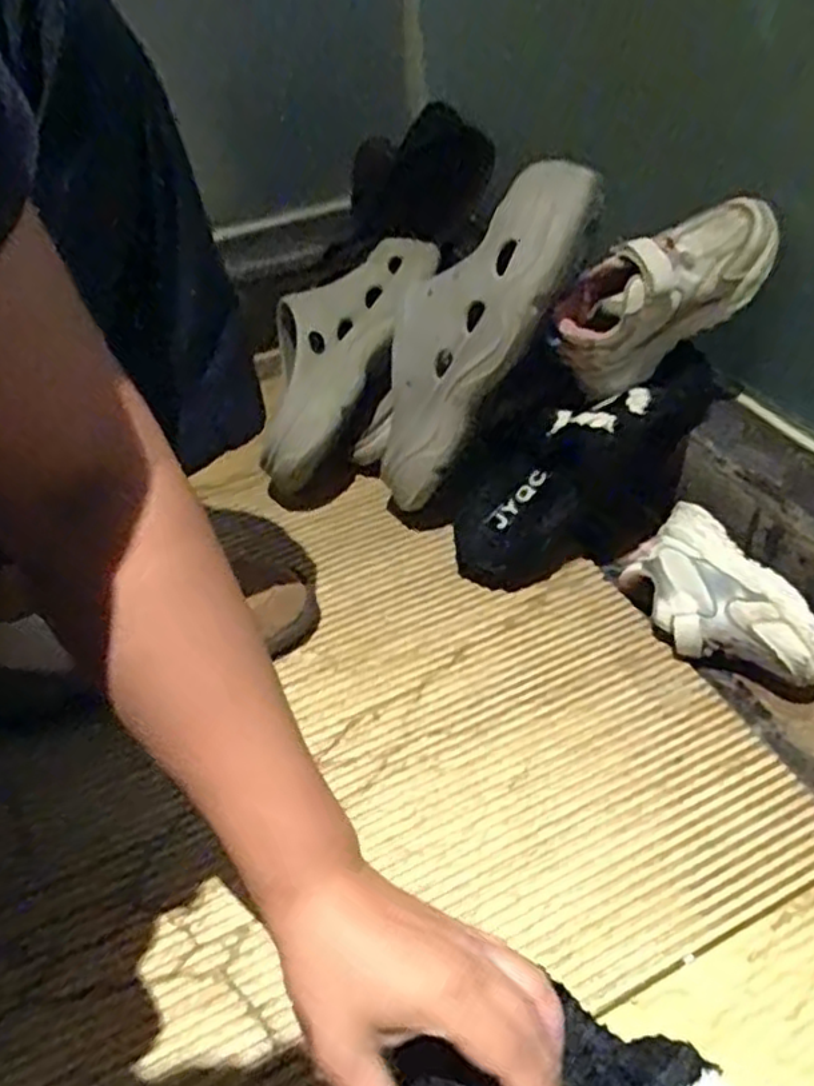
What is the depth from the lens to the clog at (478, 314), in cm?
63.3
